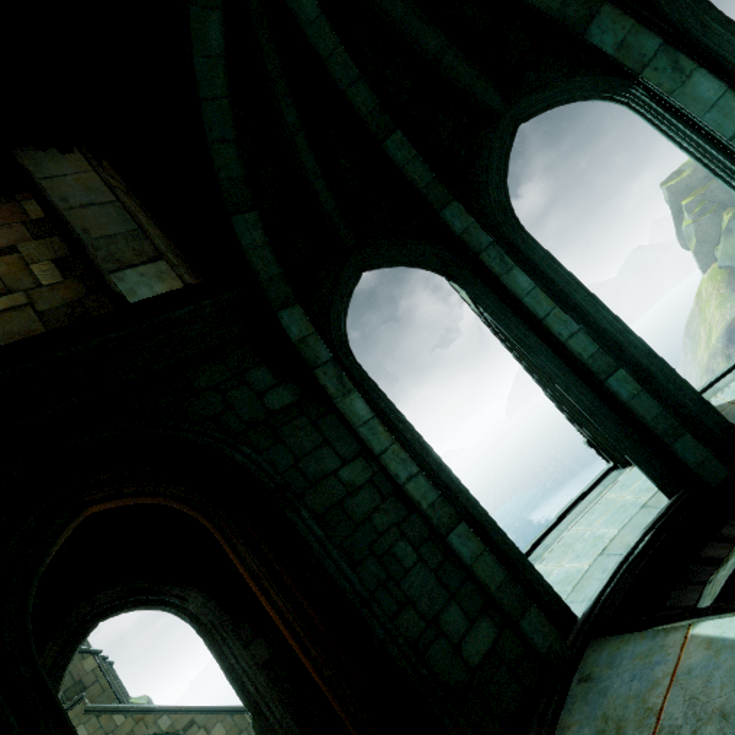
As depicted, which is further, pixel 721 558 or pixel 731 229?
pixel 731 229

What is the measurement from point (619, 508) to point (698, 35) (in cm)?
690

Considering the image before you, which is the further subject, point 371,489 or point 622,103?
point 622,103

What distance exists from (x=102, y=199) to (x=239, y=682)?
29.3 ft

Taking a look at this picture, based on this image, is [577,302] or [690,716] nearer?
[690,716]

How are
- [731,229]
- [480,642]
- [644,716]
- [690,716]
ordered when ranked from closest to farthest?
[690,716], [644,716], [480,642], [731,229]

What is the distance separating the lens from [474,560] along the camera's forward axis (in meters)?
5.44

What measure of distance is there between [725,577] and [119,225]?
8.19 meters

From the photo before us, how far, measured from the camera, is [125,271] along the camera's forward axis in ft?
18.1

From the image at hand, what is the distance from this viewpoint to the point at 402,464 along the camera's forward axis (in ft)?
19.1

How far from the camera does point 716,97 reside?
5.13 meters

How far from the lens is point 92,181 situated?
6.08 meters

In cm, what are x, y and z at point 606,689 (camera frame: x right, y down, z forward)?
(234, 312, 445)

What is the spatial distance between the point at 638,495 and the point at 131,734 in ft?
86.2

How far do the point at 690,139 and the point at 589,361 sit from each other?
324 cm

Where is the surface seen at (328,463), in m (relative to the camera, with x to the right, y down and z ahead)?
(-0.43, 1.13, 5.58)

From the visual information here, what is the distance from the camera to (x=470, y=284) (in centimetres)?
733

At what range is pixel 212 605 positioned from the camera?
9.72 m

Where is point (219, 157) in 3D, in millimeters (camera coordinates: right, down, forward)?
(-1740, -2515, 5612)

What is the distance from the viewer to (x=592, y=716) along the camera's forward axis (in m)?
4.30

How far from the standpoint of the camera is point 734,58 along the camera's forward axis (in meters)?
5.01

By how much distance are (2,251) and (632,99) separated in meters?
8.32

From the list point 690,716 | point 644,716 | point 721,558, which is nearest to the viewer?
point 690,716
